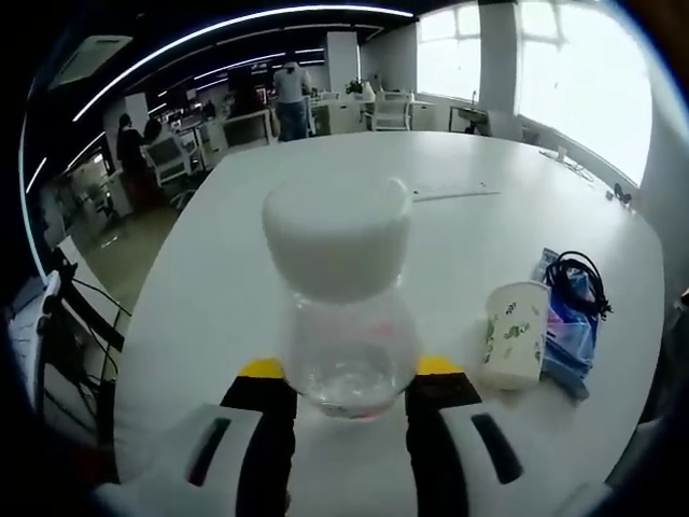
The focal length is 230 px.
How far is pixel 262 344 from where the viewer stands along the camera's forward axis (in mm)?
197

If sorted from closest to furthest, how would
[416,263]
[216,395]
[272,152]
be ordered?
[216,395], [416,263], [272,152]

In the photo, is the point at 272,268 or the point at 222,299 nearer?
the point at 222,299

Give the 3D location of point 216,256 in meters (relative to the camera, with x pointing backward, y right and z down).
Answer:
(-0.296, -0.200, 0.001)

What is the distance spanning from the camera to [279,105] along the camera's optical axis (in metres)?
2.040

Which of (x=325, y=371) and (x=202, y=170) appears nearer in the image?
(x=325, y=371)

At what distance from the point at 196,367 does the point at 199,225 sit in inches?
11.67

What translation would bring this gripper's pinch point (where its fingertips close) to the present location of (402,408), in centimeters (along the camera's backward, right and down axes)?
(-2.5, 4.3, 7.2)

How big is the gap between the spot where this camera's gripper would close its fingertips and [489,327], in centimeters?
12.8

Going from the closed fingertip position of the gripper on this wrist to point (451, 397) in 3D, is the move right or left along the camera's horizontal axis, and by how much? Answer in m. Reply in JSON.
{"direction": "right", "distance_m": 0.036}

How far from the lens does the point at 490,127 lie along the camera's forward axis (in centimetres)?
104.3

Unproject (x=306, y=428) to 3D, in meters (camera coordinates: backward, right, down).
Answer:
(-0.139, -0.036, 0.136)

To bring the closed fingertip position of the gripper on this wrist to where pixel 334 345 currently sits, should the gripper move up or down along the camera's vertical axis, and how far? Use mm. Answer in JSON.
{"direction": "up", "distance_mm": 19}

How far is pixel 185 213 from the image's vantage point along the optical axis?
0.414 meters

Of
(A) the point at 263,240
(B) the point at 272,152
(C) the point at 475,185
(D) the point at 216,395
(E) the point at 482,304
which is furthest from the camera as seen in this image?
(B) the point at 272,152

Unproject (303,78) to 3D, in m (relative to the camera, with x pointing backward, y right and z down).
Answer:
(-1.889, -0.531, -1.959)

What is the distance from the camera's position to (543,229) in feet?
1.045

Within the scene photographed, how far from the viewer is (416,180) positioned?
0.455m

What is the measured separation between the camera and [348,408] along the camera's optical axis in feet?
0.224

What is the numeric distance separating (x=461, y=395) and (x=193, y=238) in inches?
17.03

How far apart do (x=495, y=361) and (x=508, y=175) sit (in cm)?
61.3

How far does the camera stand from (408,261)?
27.3 cm

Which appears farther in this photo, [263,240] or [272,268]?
[263,240]

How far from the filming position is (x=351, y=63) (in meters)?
4.037

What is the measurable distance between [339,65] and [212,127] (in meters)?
3.289

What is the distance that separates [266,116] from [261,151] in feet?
3.705

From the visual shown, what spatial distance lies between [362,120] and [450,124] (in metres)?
1.228
